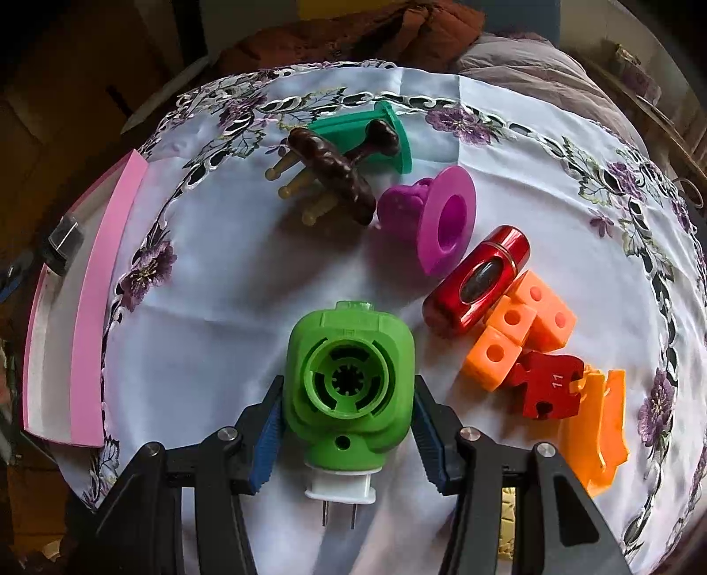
Question: The point at x=209, y=465 to the red capsule-shaped case at x=477, y=283, how far? No need to be exact. Use a full sentence. Answer 'None' if you can't see it.
Answer: The vector from the point at x=209, y=465 to the red capsule-shaped case at x=477, y=283 has a length of 125 millimetres.

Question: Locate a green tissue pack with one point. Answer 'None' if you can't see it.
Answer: None

Question: Depth to the green plug adapter, please. No need to be exact. Use a full sentence. Answer 'None' if you can't see it.
Answer: From the viewpoint of this photo, the green plug adapter is 95 millimetres away.

